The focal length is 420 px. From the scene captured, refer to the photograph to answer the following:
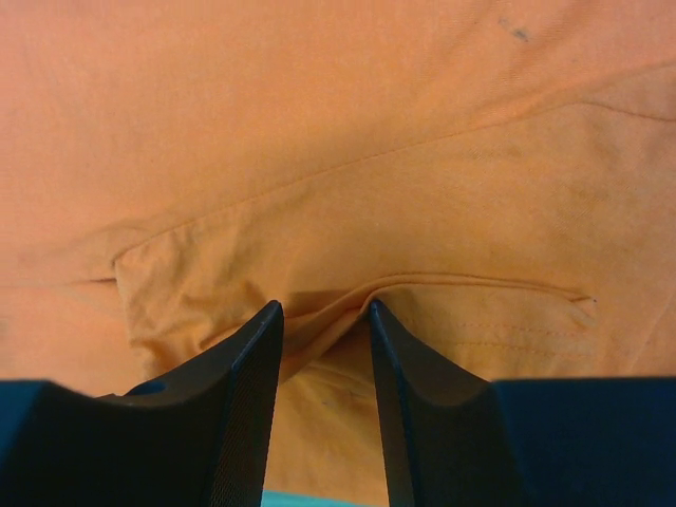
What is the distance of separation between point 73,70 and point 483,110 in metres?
0.16

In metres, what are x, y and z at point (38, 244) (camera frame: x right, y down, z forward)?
(-0.136, -0.005, 0.185)

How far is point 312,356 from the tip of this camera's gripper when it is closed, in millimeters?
19

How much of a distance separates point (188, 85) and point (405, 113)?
82 millimetres

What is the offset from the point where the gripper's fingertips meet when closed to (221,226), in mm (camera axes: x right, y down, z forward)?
(-39, -31, 8)

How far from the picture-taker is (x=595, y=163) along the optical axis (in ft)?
0.41

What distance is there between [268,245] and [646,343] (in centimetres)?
13.3

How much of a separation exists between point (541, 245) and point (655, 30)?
0.226 ft

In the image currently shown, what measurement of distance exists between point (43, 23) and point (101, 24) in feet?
0.09

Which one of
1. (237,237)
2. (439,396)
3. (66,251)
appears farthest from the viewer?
(66,251)

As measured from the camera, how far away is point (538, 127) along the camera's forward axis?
0.13 metres

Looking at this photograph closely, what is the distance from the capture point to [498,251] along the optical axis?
5.42 inches

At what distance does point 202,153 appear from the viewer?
0.16 m

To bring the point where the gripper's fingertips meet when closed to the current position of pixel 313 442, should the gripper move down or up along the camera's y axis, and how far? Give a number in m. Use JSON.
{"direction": "down", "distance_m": 0.056}

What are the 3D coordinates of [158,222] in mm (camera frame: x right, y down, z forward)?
(-73, -13, 166)

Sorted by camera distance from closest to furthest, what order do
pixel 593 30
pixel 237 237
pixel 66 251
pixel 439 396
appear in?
1. pixel 439 396
2. pixel 593 30
3. pixel 237 237
4. pixel 66 251

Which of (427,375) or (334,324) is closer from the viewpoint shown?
(427,375)

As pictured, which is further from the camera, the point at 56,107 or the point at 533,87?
the point at 56,107

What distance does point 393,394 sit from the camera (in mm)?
80

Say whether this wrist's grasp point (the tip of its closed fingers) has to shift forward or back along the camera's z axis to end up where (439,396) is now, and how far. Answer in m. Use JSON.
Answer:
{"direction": "back", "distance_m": 0.082}

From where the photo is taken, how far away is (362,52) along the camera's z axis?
137mm

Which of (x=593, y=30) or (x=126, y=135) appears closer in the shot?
(x=593, y=30)

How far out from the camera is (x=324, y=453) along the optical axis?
0.17 metres

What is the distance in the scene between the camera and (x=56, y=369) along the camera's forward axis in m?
0.20

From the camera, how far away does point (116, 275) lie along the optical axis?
172 mm

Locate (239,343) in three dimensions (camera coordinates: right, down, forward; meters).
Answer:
(-0.025, 0.022, 0.103)

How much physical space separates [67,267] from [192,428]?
0.524 feet
